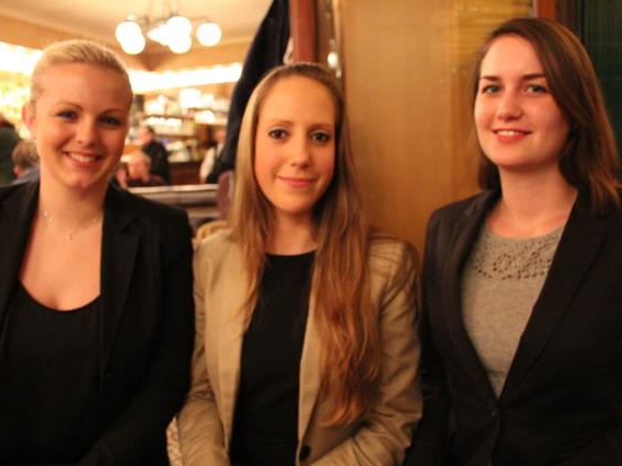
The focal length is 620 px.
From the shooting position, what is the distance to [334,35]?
7.57 ft

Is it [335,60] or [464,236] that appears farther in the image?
[335,60]

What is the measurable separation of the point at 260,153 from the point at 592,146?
0.81 meters

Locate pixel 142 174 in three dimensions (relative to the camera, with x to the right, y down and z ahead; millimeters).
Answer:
(-1887, -658, 6917)

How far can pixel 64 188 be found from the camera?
5.16 feet

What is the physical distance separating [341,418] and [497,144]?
2.48ft

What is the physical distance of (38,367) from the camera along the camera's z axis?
4.81ft

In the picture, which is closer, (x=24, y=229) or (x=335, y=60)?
(x=24, y=229)

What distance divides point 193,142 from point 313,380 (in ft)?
30.4

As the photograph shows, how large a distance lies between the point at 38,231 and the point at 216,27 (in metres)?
6.35

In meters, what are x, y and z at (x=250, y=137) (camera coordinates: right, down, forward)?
(-0.16, -0.26, 1.65)

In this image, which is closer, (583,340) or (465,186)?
(583,340)

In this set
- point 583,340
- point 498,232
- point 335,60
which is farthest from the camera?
point 335,60

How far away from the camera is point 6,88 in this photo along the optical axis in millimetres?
8427

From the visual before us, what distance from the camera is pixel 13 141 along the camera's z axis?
604 centimetres

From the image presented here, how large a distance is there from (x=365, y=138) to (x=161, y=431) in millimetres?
1297

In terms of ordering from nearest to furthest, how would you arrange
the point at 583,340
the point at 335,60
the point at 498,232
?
the point at 583,340 → the point at 498,232 → the point at 335,60

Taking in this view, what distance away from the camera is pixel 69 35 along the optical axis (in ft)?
29.4

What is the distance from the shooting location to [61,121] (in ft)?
4.88

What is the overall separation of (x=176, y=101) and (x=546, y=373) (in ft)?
31.3

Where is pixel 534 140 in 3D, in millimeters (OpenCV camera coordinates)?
(514, -213, 1431)

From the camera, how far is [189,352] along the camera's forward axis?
165 cm

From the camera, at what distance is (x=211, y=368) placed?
5.29 ft
